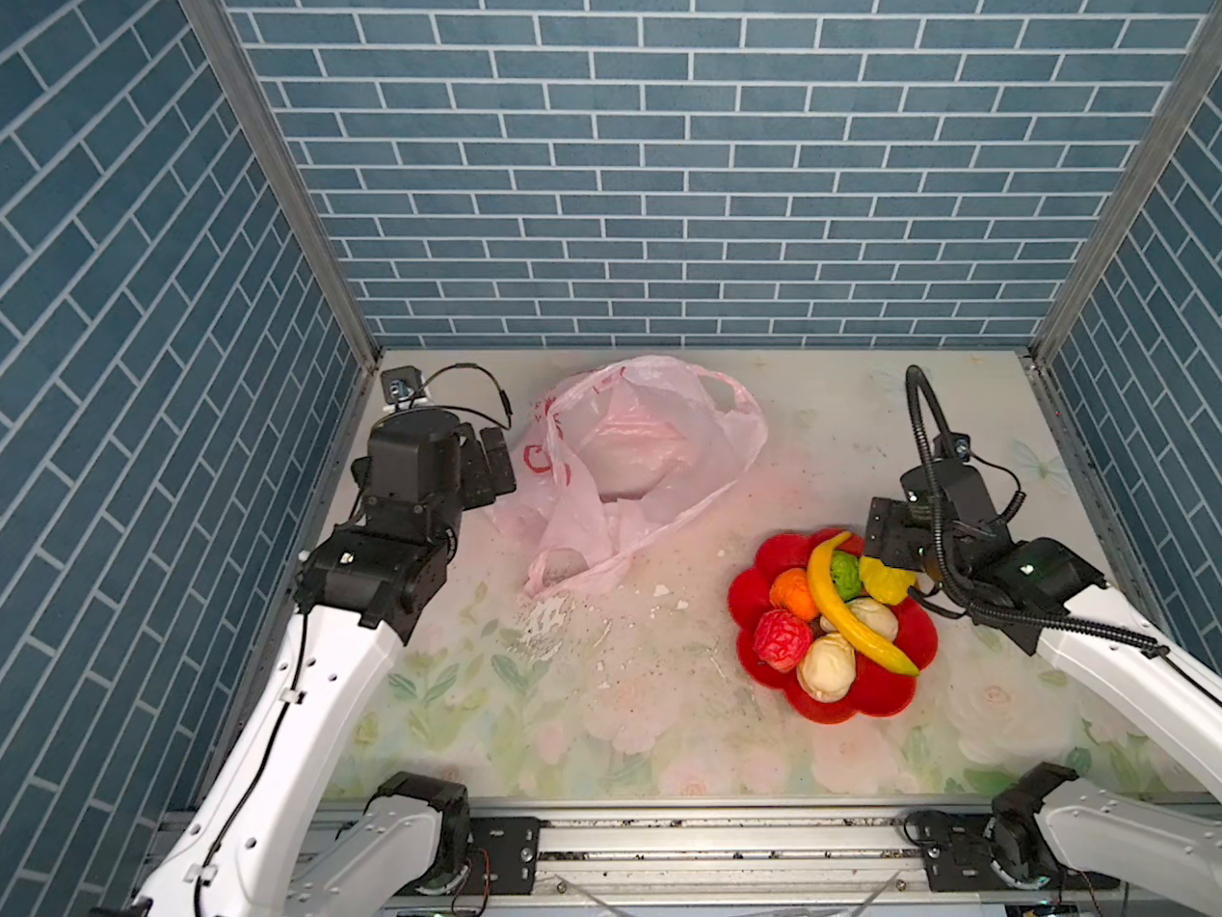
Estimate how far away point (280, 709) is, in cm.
43.8
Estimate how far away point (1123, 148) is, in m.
0.988
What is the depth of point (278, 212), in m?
1.009
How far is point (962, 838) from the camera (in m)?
0.759
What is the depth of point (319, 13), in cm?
84.6
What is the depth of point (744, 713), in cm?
85.2
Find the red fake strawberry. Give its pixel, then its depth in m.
(781, 636), 0.833 m
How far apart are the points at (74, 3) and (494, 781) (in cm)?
88.6
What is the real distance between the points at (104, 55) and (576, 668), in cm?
82.2
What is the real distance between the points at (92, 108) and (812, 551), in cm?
89.5
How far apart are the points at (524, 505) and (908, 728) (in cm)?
54.1
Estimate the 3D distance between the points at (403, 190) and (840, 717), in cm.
91.2
